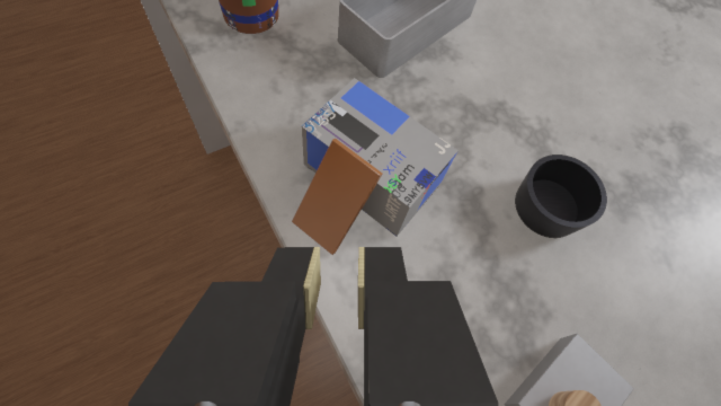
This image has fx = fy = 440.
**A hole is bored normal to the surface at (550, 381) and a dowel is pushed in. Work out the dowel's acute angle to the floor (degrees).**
90 deg

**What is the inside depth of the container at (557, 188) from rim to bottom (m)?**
0.032 m

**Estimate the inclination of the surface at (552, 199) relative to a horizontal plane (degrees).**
0 deg

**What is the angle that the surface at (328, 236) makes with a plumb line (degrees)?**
37 deg

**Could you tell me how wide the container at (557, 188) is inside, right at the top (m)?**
0.059 m

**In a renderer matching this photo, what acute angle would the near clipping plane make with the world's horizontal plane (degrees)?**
26 deg

